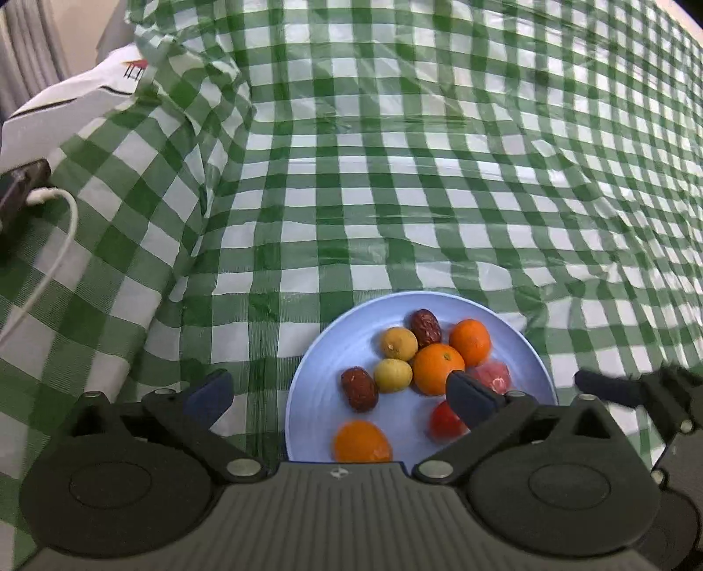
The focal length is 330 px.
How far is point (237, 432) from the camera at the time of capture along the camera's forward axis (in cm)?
20.4

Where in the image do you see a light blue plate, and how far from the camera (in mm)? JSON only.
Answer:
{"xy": [317, 365], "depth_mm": 222}

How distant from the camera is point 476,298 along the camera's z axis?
11.05 inches

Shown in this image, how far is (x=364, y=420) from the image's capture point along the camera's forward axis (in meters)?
0.215

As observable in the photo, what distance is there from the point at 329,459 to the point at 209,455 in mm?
152

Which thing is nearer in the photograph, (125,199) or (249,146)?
(125,199)

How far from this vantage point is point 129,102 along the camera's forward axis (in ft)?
0.709

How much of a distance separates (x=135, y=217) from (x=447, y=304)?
0.835 ft

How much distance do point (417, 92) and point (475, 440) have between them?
1.532 ft

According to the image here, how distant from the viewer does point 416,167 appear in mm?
383

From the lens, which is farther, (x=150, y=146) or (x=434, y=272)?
(x=434, y=272)

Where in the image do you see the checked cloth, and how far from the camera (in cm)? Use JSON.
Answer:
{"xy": [396, 176], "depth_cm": 37.2}

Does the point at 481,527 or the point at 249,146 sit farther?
the point at 249,146

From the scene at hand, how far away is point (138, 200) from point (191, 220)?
0.210 feet

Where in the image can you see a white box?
[79,97]

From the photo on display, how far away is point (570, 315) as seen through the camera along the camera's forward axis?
0.876ft

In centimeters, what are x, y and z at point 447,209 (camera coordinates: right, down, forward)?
(11.8, -9.2, 34.4)

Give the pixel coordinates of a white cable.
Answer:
[74,217]

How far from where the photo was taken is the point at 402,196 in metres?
0.353

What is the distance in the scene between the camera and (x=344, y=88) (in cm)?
39.3

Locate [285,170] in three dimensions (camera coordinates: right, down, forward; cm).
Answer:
(-6.8, -14.8, 37.3)
